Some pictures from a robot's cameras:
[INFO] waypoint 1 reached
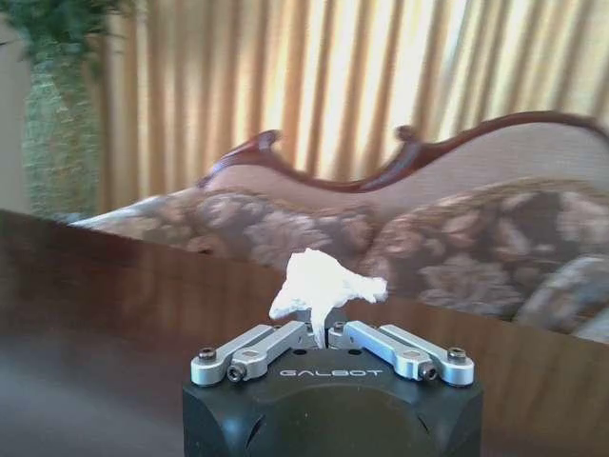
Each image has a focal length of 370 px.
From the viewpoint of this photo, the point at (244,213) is 1.43 metres away.
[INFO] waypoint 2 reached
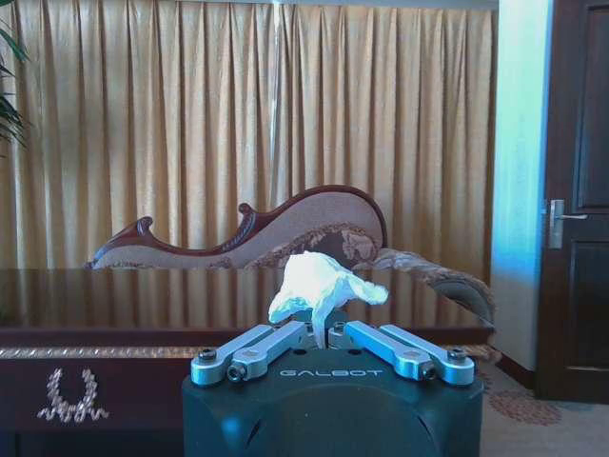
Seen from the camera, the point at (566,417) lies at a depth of 1.67 metres.
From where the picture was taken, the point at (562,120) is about 1.78 metres away.
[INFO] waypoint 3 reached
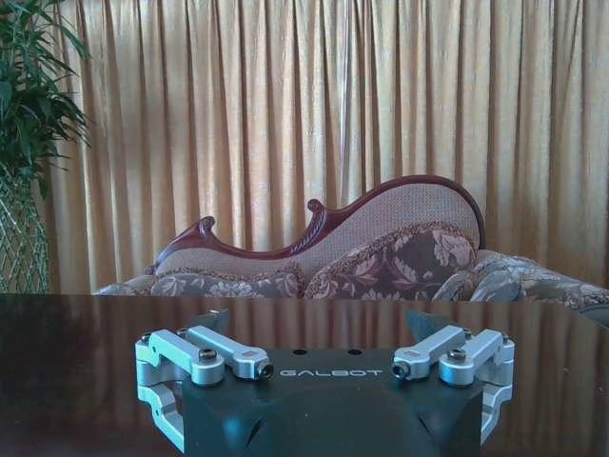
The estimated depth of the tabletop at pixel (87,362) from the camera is 0.46 metres.
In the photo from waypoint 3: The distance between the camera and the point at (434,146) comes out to 2.31 metres.
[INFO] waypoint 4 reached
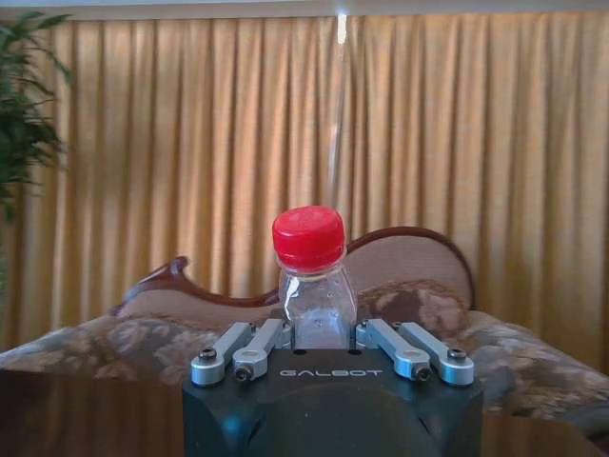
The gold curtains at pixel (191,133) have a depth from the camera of 2.34 metres.
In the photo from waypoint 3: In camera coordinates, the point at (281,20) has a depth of 2.31 metres.
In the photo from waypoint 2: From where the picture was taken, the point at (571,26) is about 1.72 metres away.
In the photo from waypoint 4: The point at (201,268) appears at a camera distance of 2.34 metres.
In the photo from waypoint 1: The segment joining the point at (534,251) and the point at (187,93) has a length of 2.00 metres.
